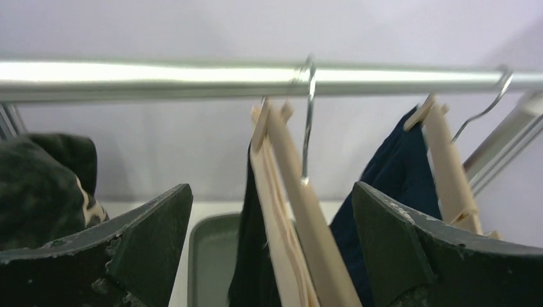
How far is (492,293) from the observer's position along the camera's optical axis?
0.185 feet

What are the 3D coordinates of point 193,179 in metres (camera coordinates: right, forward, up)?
(-0.211, 0.703, -0.064)

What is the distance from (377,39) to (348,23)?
0.234ft

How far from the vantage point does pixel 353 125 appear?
670 mm

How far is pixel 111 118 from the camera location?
0.55 metres

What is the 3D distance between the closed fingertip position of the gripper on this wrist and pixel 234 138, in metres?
0.50

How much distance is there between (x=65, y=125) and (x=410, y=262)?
0.65 metres

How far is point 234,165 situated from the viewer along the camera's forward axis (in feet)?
2.28

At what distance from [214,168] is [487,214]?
85.3cm

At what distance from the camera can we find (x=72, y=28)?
438 millimetres

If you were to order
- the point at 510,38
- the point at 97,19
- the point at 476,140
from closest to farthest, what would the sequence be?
the point at 97,19 → the point at 510,38 → the point at 476,140

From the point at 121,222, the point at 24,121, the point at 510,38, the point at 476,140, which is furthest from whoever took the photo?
the point at 476,140

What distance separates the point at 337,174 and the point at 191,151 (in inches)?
15.88

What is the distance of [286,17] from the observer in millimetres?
478

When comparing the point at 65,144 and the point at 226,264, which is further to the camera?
the point at 226,264

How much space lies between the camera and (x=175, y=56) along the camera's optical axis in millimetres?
493

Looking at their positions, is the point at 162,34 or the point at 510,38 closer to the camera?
the point at 162,34

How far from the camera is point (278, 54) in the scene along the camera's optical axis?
1.706 feet

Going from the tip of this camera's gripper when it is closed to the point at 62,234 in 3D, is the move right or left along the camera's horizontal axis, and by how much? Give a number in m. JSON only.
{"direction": "left", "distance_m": 0.269}

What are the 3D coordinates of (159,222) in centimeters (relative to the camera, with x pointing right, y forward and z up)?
(-4.4, 10.5, -2.6)

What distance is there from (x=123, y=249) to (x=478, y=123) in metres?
0.88

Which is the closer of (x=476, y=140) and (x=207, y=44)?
(x=207, y=44)

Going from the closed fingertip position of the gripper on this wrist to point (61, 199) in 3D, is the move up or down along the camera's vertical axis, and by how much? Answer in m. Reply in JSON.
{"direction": "down", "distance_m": 0.043}

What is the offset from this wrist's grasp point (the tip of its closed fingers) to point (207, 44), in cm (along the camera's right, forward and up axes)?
(-12.0, 34.0, 21.4)

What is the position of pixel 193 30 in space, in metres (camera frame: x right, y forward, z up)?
(-0.140, 0.470, 0.212)

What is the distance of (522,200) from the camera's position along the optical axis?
30.29 inches

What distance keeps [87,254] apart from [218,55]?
48.9 cm
